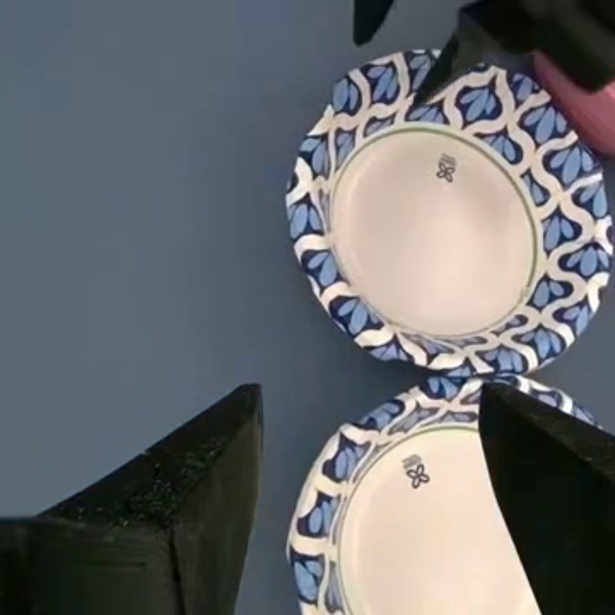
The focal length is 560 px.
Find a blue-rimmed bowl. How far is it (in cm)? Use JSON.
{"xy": [451, 231], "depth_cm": 33.8}
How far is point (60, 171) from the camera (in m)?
0.291
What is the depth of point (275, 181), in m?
0.319
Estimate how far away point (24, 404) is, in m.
0.266
